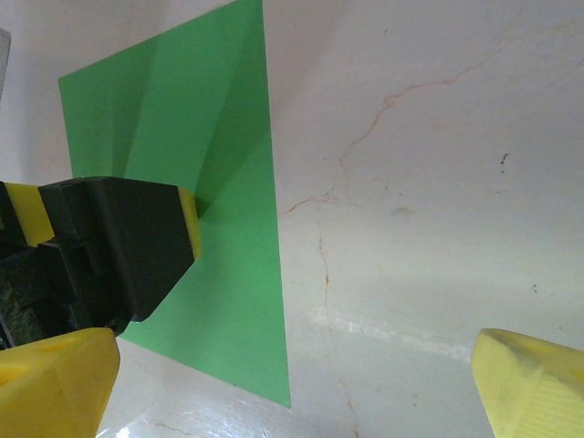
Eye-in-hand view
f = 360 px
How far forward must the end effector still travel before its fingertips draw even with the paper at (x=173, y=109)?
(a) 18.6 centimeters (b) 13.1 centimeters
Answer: (b)
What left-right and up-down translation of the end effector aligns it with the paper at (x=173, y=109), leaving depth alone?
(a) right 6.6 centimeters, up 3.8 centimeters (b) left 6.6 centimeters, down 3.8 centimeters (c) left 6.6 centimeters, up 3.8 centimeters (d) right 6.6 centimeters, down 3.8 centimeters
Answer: (c)
